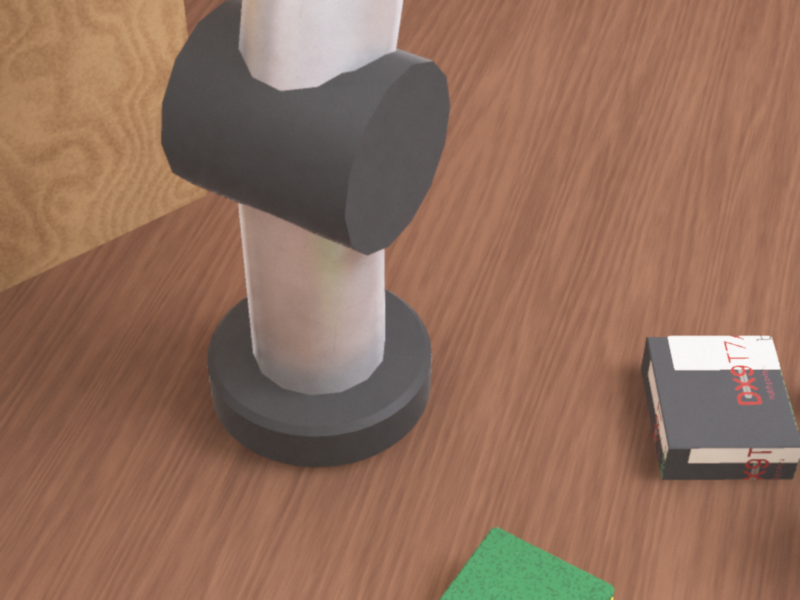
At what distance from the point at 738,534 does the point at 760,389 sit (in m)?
0.089

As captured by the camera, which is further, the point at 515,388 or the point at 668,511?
the point at 515,388

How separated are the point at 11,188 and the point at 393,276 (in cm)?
24.8

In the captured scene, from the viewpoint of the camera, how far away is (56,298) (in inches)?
35.21

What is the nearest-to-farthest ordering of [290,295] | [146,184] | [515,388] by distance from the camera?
[290,295], [515,388], [146,184]

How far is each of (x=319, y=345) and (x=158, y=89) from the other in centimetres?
23.4

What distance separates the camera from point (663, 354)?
82.0cm

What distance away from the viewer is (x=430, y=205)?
37.93 inches

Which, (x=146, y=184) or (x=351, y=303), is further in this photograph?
(x=146, y=184)

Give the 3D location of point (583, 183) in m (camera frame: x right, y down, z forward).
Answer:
(0.130, -0.083, 0.982)

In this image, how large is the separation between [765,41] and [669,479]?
18.56 inches

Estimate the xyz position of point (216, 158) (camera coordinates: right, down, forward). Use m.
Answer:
(-0.090, -0.069, 0.678)

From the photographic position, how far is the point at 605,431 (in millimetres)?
815

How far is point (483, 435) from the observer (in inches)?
31.97

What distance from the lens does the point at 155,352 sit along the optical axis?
0.860m

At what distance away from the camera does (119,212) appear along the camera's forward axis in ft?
3.040

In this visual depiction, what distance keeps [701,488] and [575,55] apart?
0.436m

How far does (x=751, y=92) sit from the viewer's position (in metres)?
1.062

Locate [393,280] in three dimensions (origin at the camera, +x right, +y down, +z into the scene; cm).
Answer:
(-0.4, -1.3, 90.8)

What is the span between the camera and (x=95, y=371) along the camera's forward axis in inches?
33.38

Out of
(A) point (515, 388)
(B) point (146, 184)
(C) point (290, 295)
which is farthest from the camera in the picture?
(B) point (146, 184)

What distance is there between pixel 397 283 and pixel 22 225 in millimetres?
243
